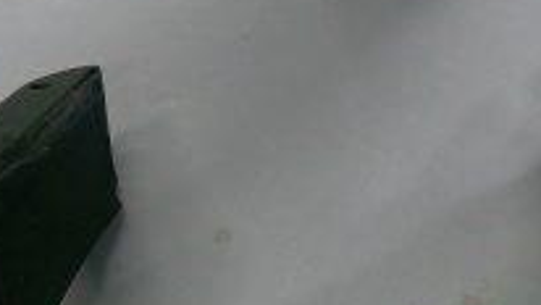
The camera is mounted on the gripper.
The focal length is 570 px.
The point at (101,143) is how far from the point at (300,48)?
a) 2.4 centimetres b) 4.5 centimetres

b) 4.5 centimetres

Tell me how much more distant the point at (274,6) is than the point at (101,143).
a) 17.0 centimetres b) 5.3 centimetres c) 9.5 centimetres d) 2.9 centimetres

d) 2.9 centimetres

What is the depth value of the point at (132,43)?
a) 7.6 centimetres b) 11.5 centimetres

b) 11.5 centimetres

